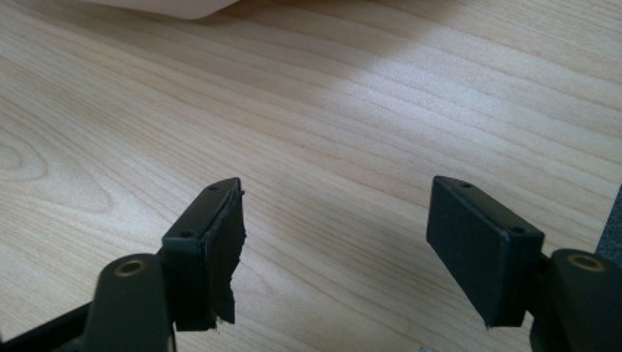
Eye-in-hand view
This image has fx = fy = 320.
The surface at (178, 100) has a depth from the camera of 14.3 cm.
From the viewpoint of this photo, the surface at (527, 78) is 12.8 cm away.
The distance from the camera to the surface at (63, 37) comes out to 15.3 cm.
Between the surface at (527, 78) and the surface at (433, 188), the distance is 7.6 cm.
